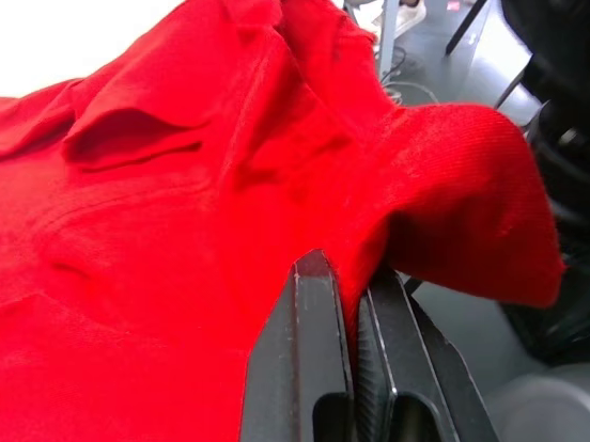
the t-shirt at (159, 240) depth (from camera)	14 centimetres.
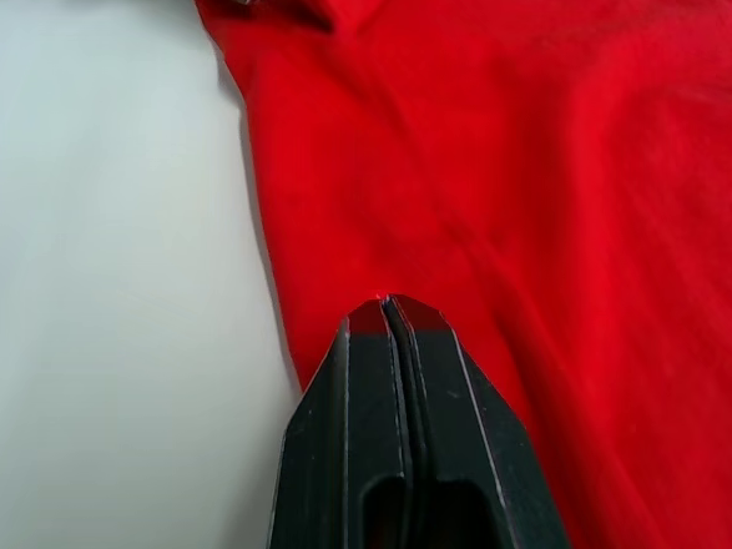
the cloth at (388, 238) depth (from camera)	12 centimetres.
